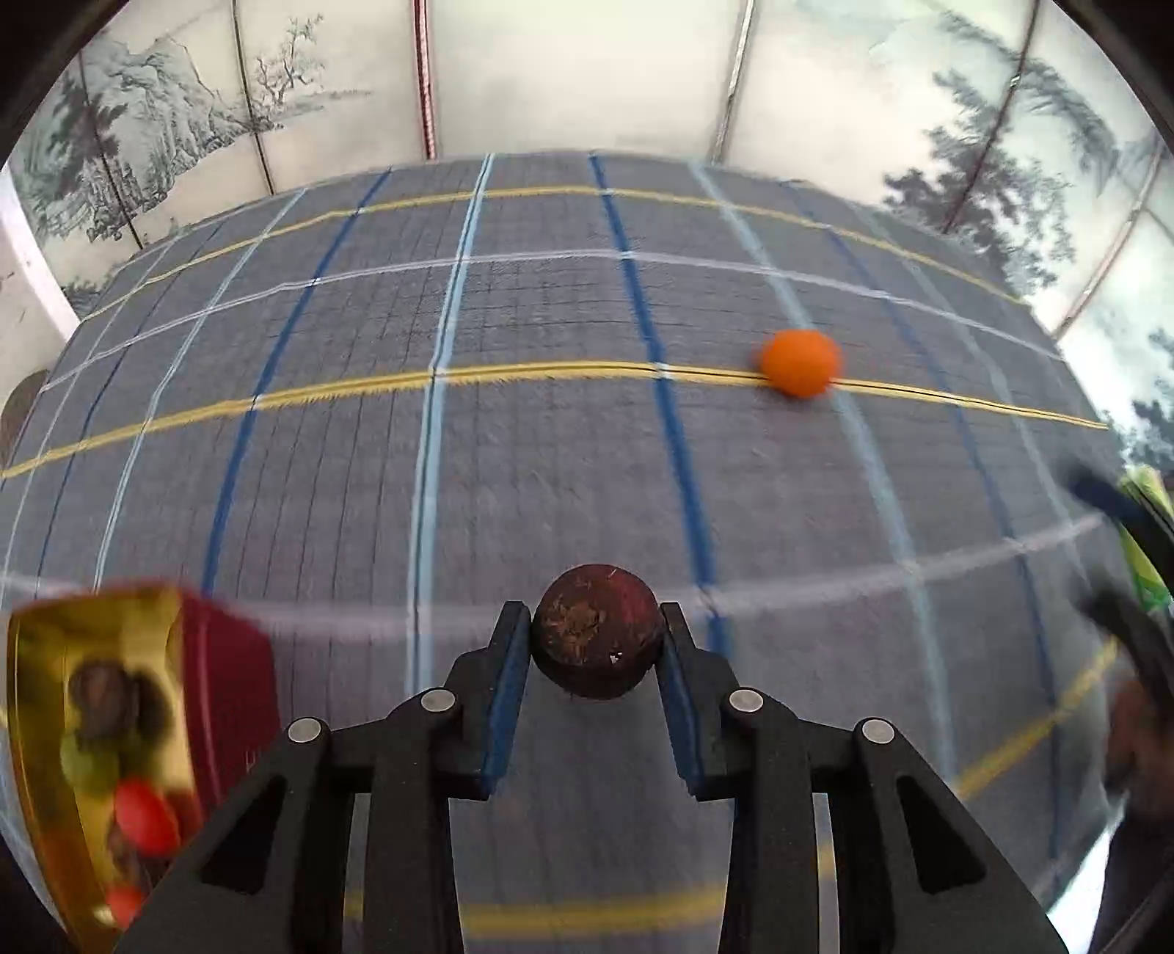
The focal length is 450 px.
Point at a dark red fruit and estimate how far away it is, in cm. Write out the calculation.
Position in the image: (598, 632)
Opposite edges: (555, 683), (639, 578)
Span in the image = √((639 - 555)² + (683 - 578)²) = 134 px
True span ≈ 3.4 cm
Distance from the camera = focal length · true span / span in the image = 450 · 3.4 / 134 = 11.4 cm
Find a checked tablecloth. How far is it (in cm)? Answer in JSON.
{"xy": [513, 454], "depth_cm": 17.6}
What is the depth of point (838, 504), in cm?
17.7
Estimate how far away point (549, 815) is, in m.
0.12
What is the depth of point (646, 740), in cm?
12.9
